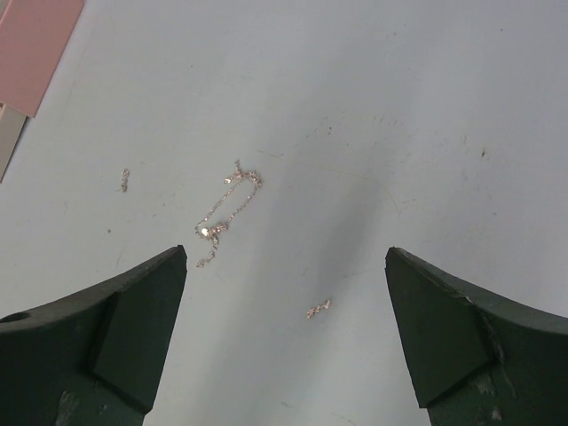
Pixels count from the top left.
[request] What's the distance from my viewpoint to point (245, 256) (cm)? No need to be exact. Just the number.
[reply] 36
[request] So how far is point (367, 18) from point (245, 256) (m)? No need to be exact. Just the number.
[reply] 0.30
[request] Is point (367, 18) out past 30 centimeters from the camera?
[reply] Yes.
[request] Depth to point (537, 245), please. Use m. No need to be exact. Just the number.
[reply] 0.32
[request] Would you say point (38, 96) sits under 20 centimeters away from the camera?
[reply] No.
